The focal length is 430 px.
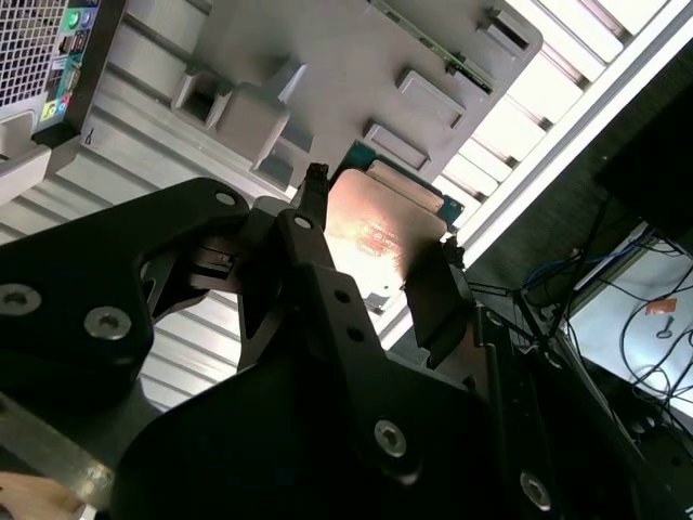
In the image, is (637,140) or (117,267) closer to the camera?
(117,267)

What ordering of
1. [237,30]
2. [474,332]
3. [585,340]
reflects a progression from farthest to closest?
[585,340] > [237,30] > [474,332]

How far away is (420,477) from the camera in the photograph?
63 mm

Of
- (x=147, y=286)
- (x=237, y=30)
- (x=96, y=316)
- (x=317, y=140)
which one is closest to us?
(x=96, y=316)

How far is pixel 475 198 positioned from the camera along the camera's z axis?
0.394 m

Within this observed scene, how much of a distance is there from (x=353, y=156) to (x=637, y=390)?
6.213 feet

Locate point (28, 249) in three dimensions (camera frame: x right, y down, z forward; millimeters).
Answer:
(-51, -1, 68)

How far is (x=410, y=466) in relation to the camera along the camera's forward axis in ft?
0.198

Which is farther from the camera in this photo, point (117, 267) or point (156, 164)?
point (156, 164)

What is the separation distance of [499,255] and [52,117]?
1315 mm

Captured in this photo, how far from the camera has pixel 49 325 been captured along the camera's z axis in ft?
0.194

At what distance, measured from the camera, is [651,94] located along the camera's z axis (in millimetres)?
1125

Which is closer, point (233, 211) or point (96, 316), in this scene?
point (96, 316)

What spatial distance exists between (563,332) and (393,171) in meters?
1.295

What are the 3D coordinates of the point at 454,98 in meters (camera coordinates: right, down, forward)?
(0.086, -0.126, 0.337)

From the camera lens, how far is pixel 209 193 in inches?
4.12

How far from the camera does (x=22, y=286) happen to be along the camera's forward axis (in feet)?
0.204

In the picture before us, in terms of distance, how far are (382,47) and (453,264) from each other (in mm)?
240

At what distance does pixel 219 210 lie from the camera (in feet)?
0.330

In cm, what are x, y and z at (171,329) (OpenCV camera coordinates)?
(-19.4, 8.0, 48.0)

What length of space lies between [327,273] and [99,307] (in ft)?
0.138

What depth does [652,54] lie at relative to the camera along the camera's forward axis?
32.8 centimetres

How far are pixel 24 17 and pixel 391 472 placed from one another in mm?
303
